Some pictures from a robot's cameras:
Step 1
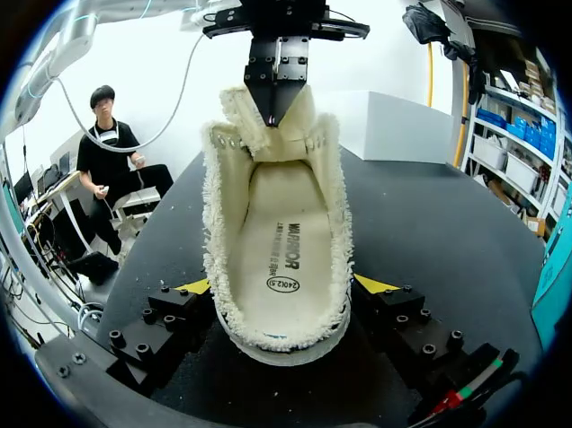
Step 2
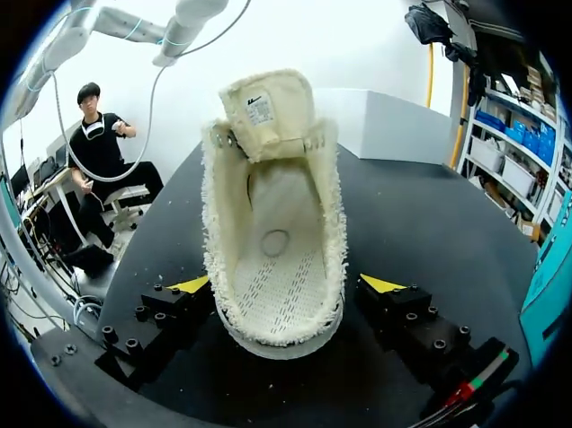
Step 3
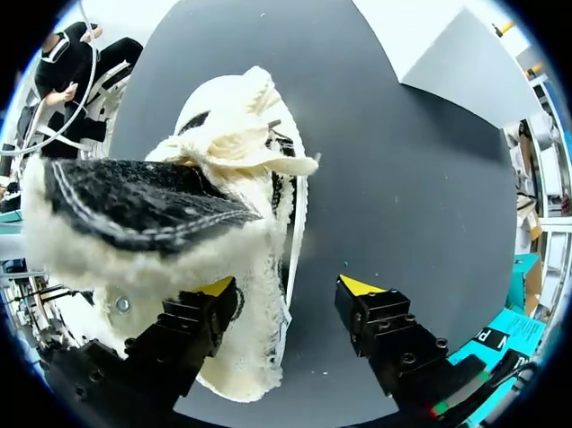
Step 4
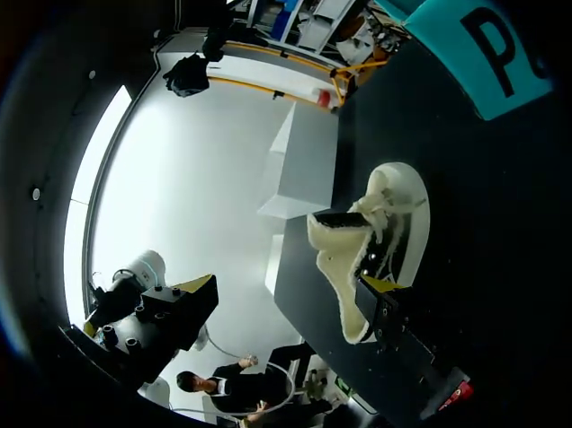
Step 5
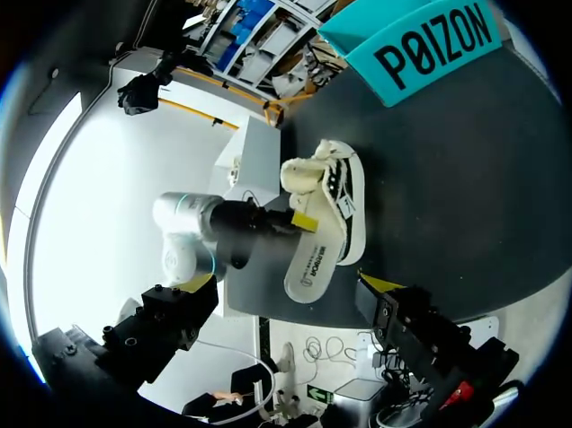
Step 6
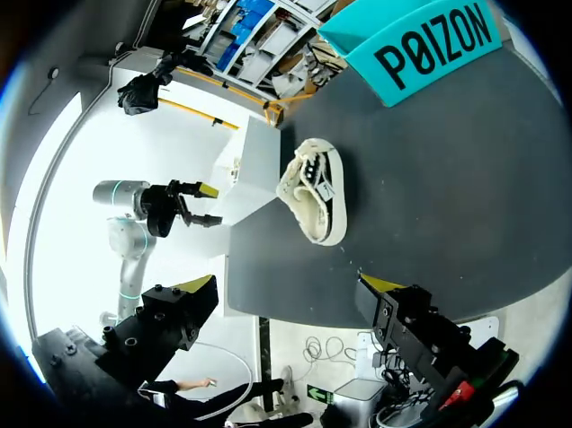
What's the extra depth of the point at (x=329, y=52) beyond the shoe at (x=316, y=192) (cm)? 88.7 cm
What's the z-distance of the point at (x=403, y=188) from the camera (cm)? 27.1 cm
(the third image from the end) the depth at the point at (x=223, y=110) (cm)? 165.8 cm
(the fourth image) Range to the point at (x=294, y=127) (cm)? 46.1 cm
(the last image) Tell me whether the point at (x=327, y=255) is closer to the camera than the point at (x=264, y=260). yes
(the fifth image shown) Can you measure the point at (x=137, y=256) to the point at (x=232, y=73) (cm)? 238.9 cm
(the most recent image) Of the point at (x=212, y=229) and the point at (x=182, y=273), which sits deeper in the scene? the point at (x=212, y=229)
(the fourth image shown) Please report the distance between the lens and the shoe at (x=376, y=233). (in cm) 18.4 cm
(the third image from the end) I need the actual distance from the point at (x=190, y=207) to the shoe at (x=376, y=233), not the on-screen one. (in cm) 163.6 cm
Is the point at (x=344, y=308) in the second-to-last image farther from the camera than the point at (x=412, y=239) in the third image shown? yes
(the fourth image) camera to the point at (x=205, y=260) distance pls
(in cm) 151.8 cm
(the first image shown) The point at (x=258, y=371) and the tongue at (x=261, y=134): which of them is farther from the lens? the tongue at (x=261, y=134)
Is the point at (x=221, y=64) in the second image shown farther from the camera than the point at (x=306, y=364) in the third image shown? yes
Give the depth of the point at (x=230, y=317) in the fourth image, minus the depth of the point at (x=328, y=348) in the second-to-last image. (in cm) 45.0 cm
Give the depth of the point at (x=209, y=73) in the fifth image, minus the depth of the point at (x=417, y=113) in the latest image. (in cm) 125.5 cm
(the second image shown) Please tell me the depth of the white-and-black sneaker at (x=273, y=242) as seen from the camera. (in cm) 15.2 cm
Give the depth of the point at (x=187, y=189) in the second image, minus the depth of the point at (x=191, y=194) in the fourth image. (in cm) -128.7 cm
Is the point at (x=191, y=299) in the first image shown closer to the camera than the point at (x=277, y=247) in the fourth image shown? yes
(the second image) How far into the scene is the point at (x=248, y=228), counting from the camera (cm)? 16.4 cm
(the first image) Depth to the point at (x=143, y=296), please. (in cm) 11.0 cm
